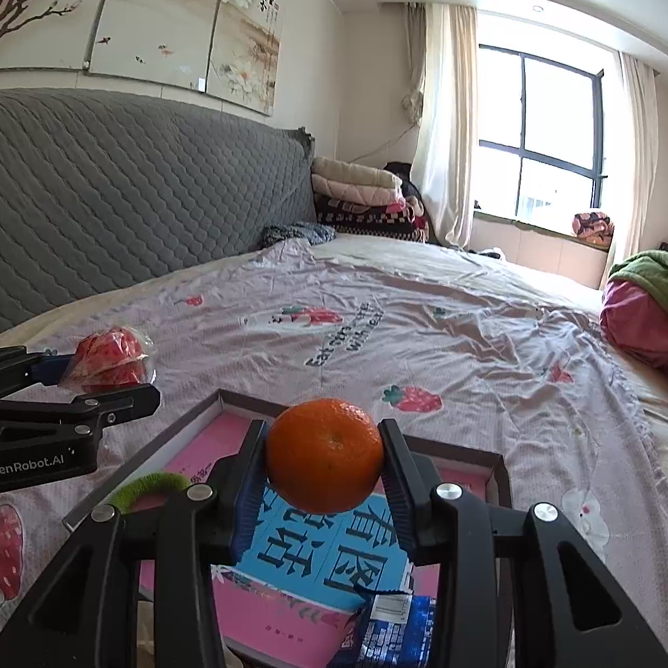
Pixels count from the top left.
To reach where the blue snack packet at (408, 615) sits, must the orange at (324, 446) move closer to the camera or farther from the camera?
Farther.
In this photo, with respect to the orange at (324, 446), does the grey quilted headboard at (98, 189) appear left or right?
Left.
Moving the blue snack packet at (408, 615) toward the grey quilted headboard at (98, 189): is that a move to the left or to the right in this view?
Left.
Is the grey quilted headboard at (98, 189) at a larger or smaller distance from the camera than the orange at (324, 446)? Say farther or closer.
Farther.
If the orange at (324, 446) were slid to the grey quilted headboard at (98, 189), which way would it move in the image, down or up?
Up.
